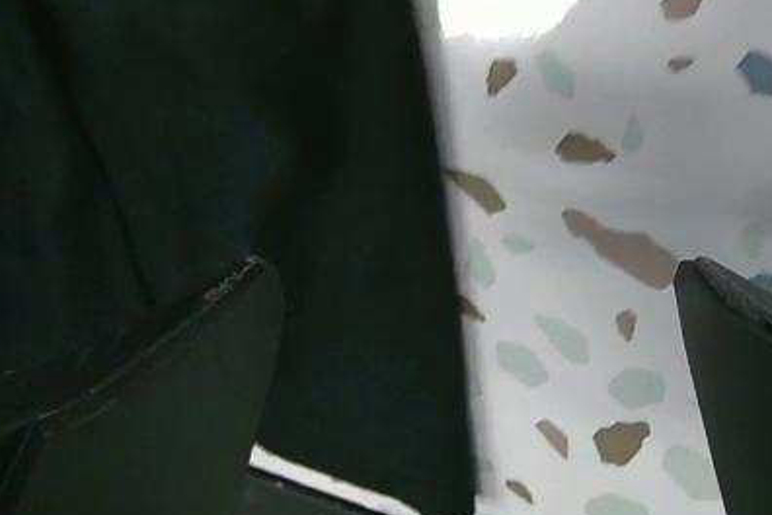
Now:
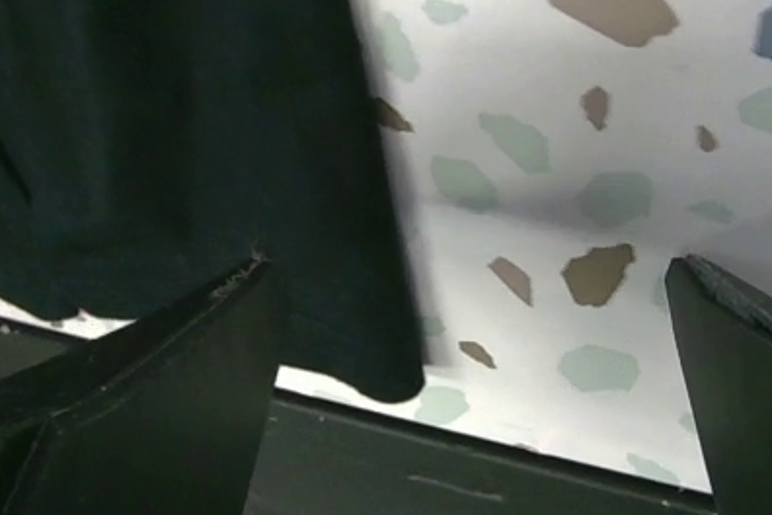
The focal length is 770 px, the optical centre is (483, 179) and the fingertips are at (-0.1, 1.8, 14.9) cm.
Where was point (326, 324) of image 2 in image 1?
[397, 459]
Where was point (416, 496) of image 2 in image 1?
out of view
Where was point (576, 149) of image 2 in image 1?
[609, 351]
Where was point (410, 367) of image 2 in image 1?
[463, 497]
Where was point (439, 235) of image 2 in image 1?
[498, 398]
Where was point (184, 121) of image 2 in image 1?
[307, 294]
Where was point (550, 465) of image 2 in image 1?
out of view
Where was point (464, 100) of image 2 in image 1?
[527, 304]
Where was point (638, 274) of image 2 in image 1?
[652, 444]
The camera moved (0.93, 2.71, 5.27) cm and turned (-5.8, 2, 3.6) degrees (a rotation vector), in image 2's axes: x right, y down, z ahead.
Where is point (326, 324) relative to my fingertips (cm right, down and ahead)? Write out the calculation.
In image 1: (397, 459)
Lens distortion: small
With the camera's turn undone = (397, 459) rotated by (5.8, -2, -3.6) degrees = (388, 380)
Shift in x = 388 - 326 = 62 px
Pixels from centre = 388 - 483 = -95 px
Depth = (focal length · move right - pixels from centre · move ahead) / shift = (770 · 0.93 - (-95) · 5.27) / 62 = (716.1 - (-500.65)) / 62 = 1216.75 / 62 = 19.6 cm
Right of the camera = (x - centre x) · depth / focal length = (326 - 483) · 19.6 / 770 = -4.0 cm
Down from the camera = (y - centre y) · depth / focal length = (324 - 179) · 19.6 / 770 = 3.7 cm
From the fingertips = (right, down, depth) - fingertips = (-4.0, 3.7, 19.6) - (-0.1, 1.8, 14.9) = (-3.9, 1.9, 4.7) cm
Between the fingers? no
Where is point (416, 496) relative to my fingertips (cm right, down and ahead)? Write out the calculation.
In image 1: out of view, so can't triangulate
Depth by eye ≈ 22.7 cm
Right of the camera = (x - centre x) · depth / focal length = (416 - 483) · 22.7 / 770 = -2.0 cm
Down from the camera = (y - centre y) · depth / focal length = (496 - 179) · 22.7 / 770 = 9.3 cm
From the fingertips = (right, down, depth) - fingertips = (-2.0, 9.3, 22.7) - (-0.1, 1.8, 14.9) = (-1.9, 7.5, 7.8) cm
Between the fingers? no
